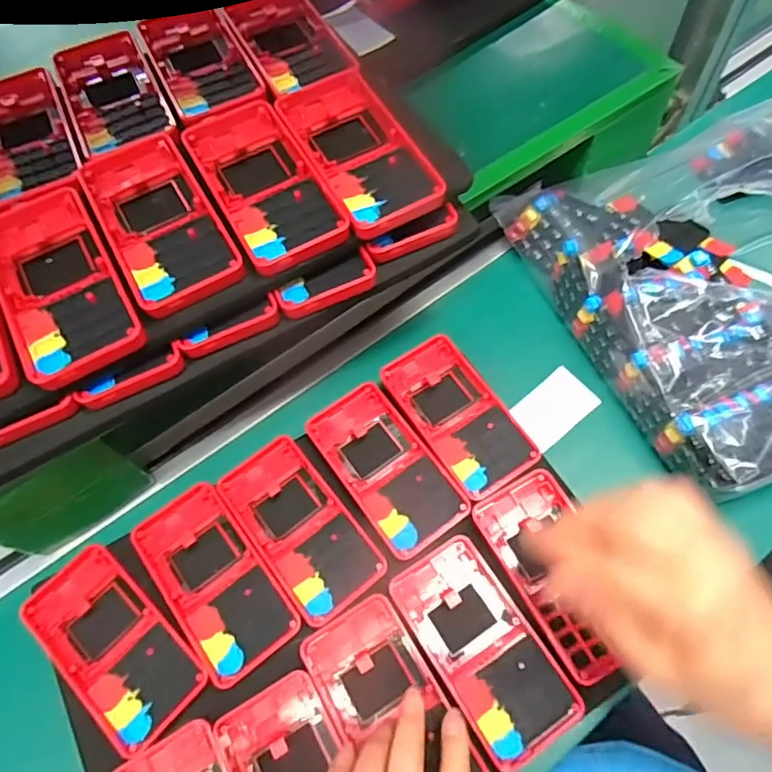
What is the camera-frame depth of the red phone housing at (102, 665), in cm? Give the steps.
Edge pixels: (53, 577), (172, 722)
Actual span parallel to the image plane ≈ 11.6 cm
Span in pixels = √((172 - 53)² + (722 - 577)²) = 188 px
Focal length ≈ 580 px
Depth = focal length × actual span / span in pixels = 580 × 11.6 / 188 = 35.8 cm
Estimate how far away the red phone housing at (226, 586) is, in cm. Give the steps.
Edge pixels: (163, 507), (263, 662)
Actual span parallel to the image plane ≈ 11.8 cm
Span in pixels = √((263 - 163)² + (662 - 507)²) = 184 px
Depth = focal length × actual span / span in pixels = 580 × 11.8 / 184 = 37.2 cm
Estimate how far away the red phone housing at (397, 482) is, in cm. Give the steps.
Edge pixels: (333, 403), (437, 539)
Actual span parallel to the image plane ≈ 12.0 cm
Span in pixels = √((437 - 333)² + (539 - 403)²) = 171 px
Depth = focal length × actual span / span in pixels = 580 × 12.0 / 171 = 40.7 cm
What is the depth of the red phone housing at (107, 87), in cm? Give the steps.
Edge pixels: (92, 40), (130, 143)
Actual span parallel to the image plane ≈ 7.8 cm
Span in pixels = √((130 - 92)² + (143 - 40)²) = 110 px
Depth = focal length × actual span / span in pixels = 580 × 7.8 / 110 = 41.1 cm
